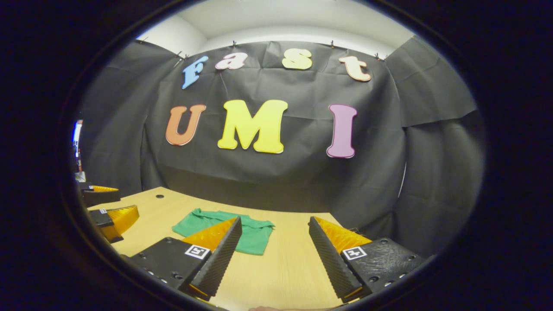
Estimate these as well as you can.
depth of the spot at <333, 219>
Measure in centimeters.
60.1 cm
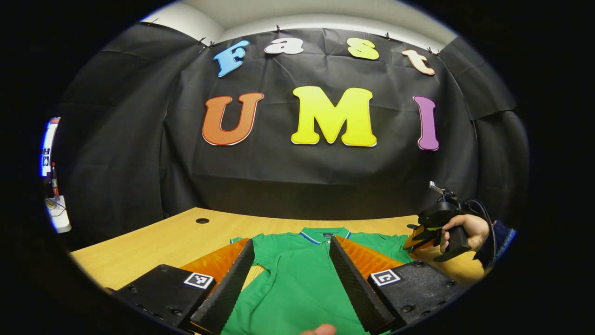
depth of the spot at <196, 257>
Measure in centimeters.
24.1 cm
